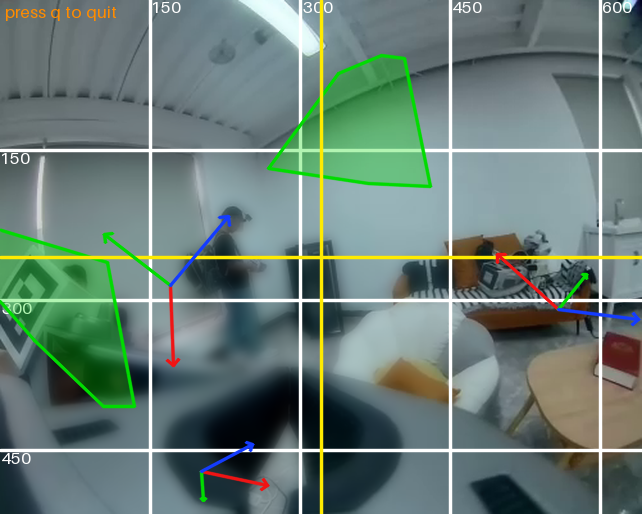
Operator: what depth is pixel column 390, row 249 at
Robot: 7.3ft
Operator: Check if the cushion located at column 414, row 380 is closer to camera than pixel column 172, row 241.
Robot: Yes
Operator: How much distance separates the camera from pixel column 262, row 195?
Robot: 9.3ft
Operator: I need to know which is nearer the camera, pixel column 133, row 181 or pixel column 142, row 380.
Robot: Pixel column 142, row 380
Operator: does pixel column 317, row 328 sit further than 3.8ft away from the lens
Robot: Yes
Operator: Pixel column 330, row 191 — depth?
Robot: 8.1ft
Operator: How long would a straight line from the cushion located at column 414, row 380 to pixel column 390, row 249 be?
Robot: 5.4ft
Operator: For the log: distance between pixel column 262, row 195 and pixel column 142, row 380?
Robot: 10.0ft
